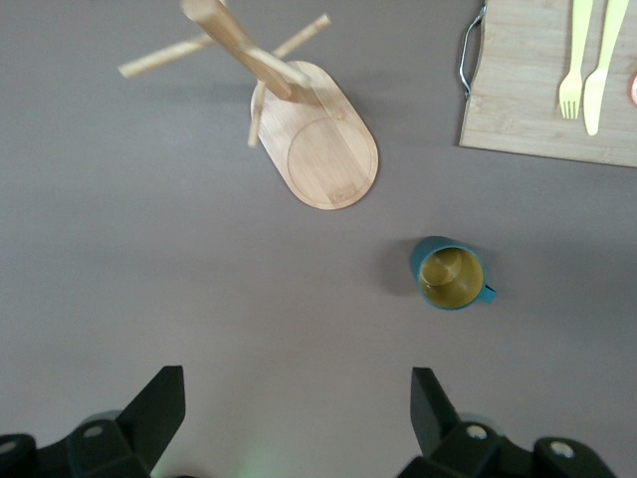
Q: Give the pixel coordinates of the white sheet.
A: I can't tell, because I don't see any white sheet.
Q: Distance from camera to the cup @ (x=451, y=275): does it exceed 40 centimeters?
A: Yes.
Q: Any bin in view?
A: No.
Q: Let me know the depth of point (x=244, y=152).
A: 57.1 centimeters.
